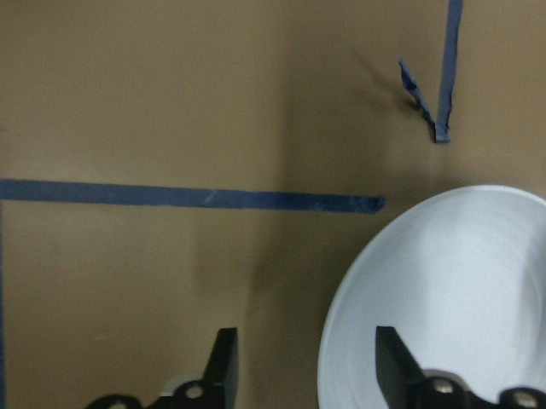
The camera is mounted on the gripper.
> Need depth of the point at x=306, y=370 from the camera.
approx. 23 cm
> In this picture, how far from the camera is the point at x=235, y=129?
approx. 21 cm
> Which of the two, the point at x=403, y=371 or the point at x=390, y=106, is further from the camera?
the point at x=390, y=106
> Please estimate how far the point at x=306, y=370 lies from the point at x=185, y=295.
approx. 9 cm
